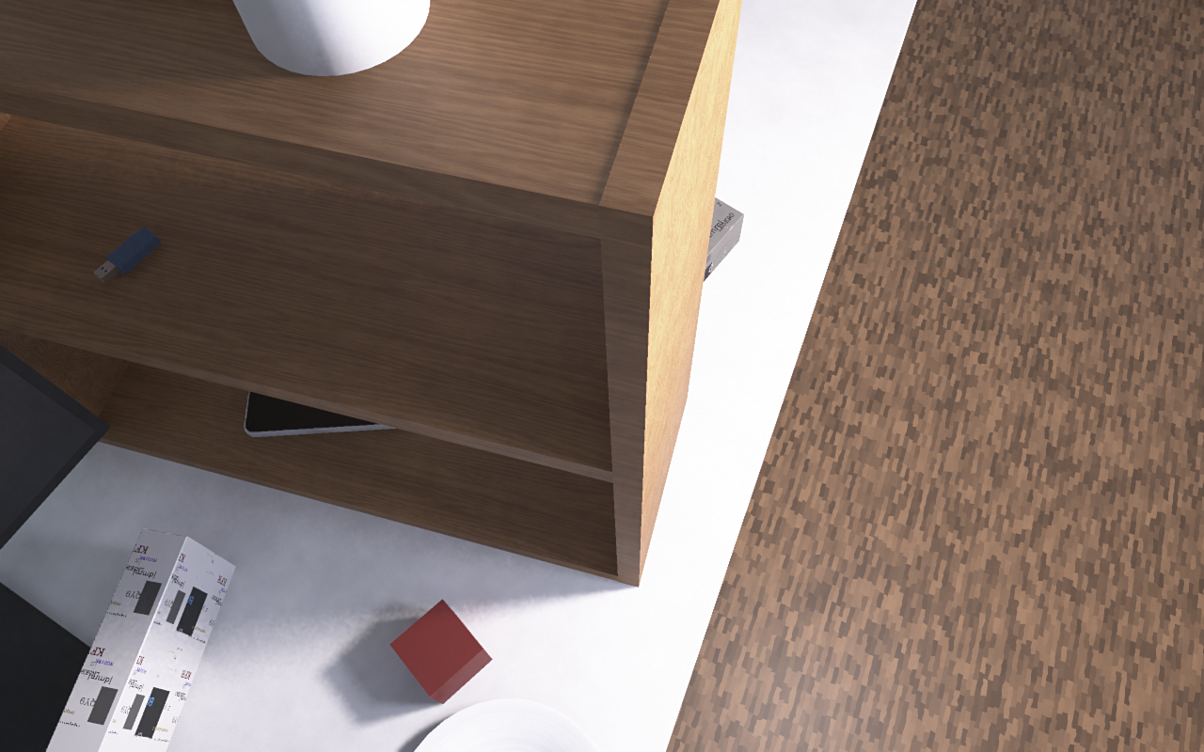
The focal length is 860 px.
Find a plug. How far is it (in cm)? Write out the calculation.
Position in the image: (128, 255)
Endpoints: (100, 279), (153, 234)
Size in the image = sqrt((153 - 100)^2 + (279 - 234)^2) = 70 px
Actual size: about 4.2 cm
Distance = focal length * actual size / size in the image = 860 * 4.2 / 70 = 51.6 cm
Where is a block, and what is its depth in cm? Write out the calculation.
Position in the image: (440, 652)
Endpoints: (415, 623), (466, 682)
Size in the image = sqrt((466 - 415)^2 + (682 - 623)^2) = 78 px
Actual size: about 6.0 cm
Distance = focal length * actual size / size in the image = 860 * 6.0 / 78 = 66.2 cm
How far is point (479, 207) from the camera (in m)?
0.291
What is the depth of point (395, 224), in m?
0.567
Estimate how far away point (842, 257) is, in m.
1.810
